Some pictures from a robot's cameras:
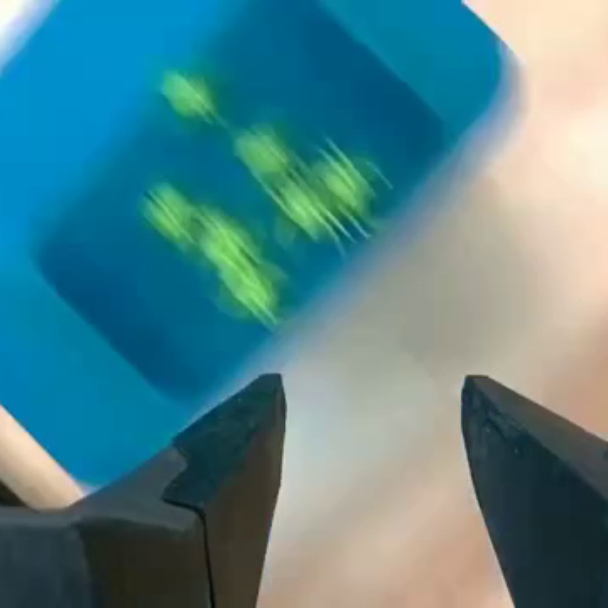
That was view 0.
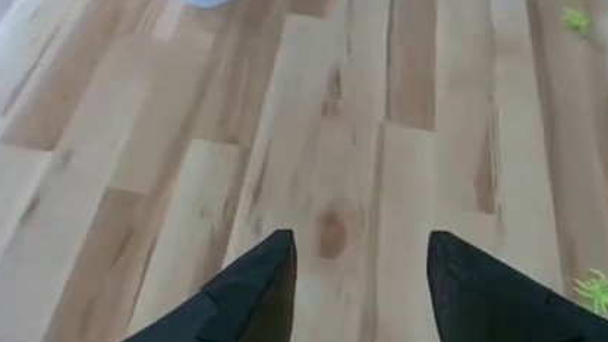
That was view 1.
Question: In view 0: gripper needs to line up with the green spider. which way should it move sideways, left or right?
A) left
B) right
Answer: A

